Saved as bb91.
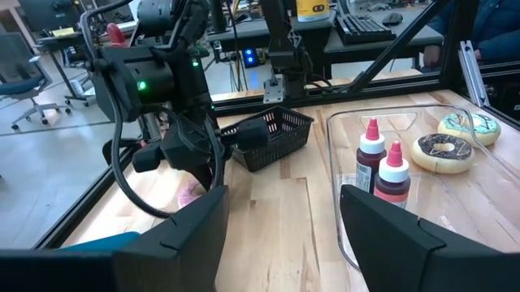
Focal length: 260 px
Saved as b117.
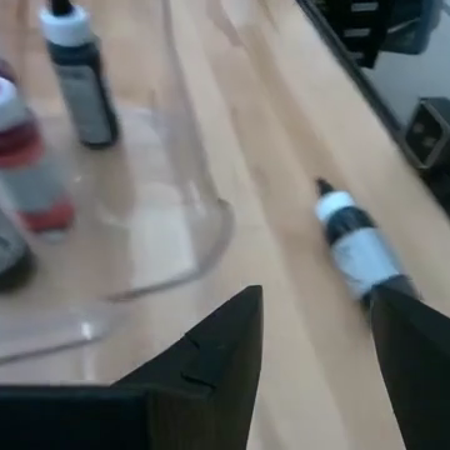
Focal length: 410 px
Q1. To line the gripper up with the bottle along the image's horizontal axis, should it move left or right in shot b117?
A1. left

